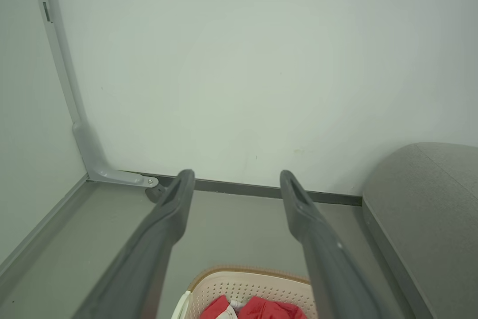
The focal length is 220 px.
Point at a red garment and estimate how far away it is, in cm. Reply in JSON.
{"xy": [257, 308], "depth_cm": 43.9}
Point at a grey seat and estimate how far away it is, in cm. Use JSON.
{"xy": [440, 195], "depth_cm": 46.5}
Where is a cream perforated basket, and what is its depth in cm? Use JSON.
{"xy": [235, 282], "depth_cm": 43.6}
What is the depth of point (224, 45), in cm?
50.6
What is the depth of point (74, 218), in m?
0.607
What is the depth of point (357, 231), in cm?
72.7
